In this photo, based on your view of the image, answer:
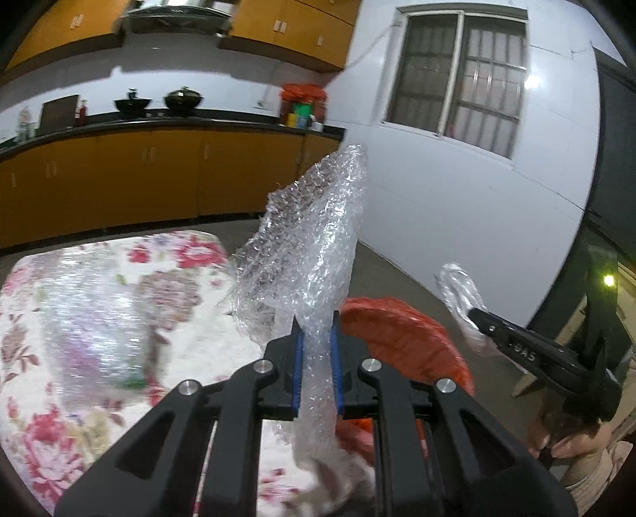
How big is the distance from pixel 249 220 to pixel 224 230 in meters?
0.27

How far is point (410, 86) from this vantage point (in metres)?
1.53

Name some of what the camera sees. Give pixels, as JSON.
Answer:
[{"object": "clear bag", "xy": [456, 286]}, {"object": "flowered table", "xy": [59, 449]}]

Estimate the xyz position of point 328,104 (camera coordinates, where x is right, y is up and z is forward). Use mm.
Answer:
(111, 1518, 2042)

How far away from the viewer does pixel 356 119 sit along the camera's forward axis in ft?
5.94

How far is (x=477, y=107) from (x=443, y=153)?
0.51m

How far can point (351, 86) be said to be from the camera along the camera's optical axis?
5.791ft

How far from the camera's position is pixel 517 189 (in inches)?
37.55

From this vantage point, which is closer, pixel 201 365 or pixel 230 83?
pixel 201 365

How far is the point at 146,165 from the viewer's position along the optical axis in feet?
3.95

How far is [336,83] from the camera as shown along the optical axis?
1.91 meters

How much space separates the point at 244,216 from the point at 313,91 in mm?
1355

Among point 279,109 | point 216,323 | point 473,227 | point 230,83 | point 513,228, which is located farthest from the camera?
point 279,109

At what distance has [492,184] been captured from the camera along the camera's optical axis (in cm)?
107.6

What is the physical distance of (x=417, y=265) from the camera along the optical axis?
159.0cm

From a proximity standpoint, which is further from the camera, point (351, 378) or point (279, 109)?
point (279, 109)

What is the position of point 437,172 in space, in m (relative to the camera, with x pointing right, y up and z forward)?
(0.774, 0.563, 1.360)

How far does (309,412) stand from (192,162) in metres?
1.70
